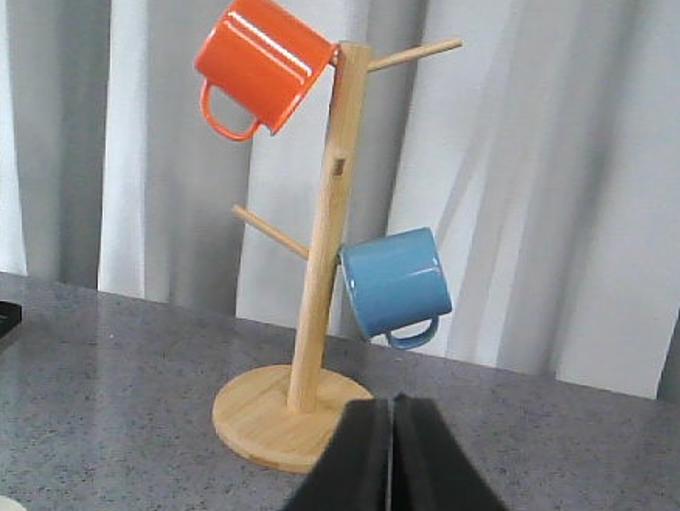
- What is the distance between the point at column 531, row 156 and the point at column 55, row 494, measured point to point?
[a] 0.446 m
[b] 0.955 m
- [a]
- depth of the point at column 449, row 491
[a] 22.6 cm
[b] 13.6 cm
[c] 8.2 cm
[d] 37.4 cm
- [c]
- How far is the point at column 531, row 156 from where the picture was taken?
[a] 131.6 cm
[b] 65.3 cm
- [b]
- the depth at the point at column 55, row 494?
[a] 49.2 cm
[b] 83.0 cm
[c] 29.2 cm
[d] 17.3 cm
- [a]
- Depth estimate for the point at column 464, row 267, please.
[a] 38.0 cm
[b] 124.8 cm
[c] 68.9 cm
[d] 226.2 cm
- [c]
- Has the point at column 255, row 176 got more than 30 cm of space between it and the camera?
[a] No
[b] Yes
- [b]
